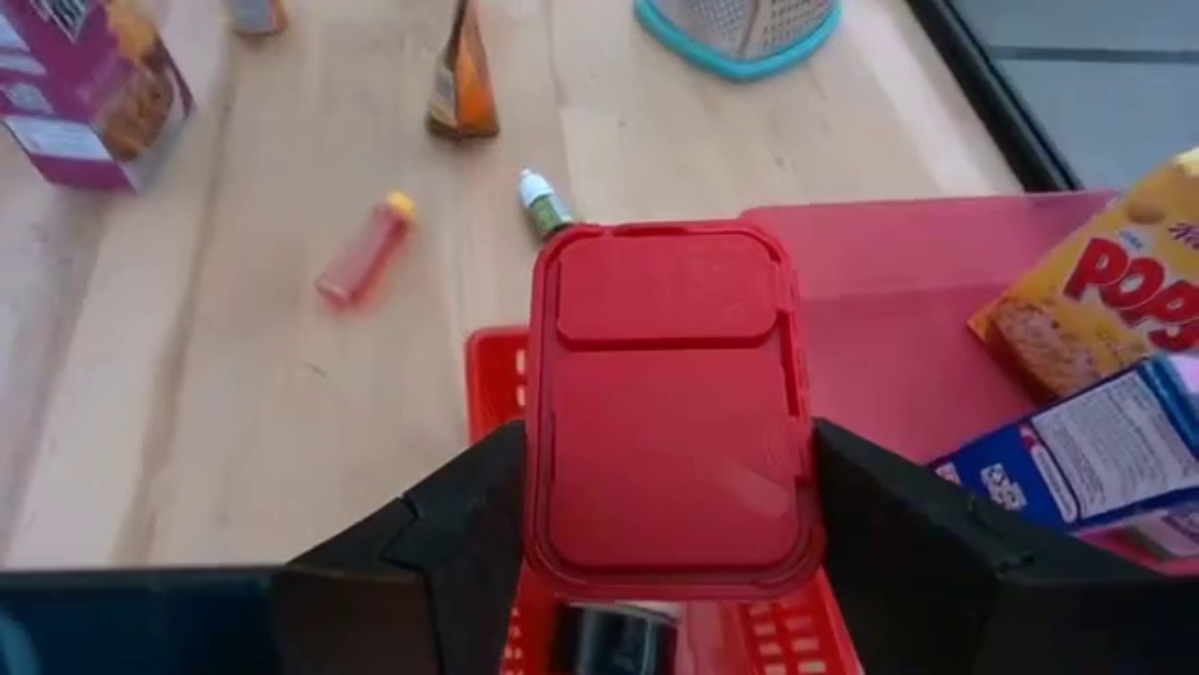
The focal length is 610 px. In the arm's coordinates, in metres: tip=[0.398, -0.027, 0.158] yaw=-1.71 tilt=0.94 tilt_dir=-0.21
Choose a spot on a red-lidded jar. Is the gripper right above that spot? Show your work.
Red-lidded jar: at (669, 398)
Going straight down, the gripper lands at: (660, 445)
Gap right in the picture ≈ 0.000 m
Gap up in the picture ≈ 0.002 m
Picture right, in the arm's axes = (cos(yaw), sin(yaw)) = (cos(-1.71), sin(-1.71)) = (-0.139, -0.990)
Picture up, in the arm's axes = (-sin(yaw), cos(yaw)) = (0.990, -0.139)
Move = gap right × picture right + gap up × picture up = 0.000 × (-0.139, -0.990) + 0.002 × (0.990, -0.139) = (0.002, 0.000) m
Goal = tip + move = (0.398, -0.027) + (0.002, 0.000) = (0.400, -0.027) m
Length of the move = √(0.002² + 0.000²) = 0.002 m
Lined up (within 0.02 m)? 0.002 < 0.02, so yes
